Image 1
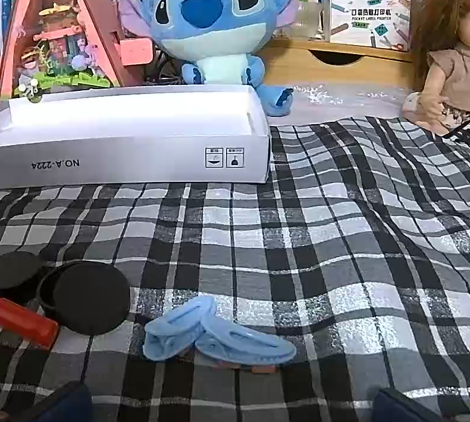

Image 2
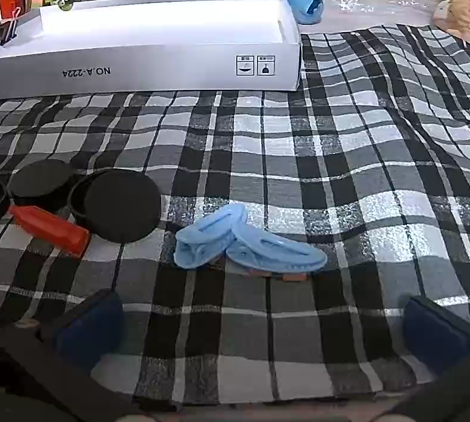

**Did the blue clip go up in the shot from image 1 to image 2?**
Yes

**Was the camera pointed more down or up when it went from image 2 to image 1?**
Up

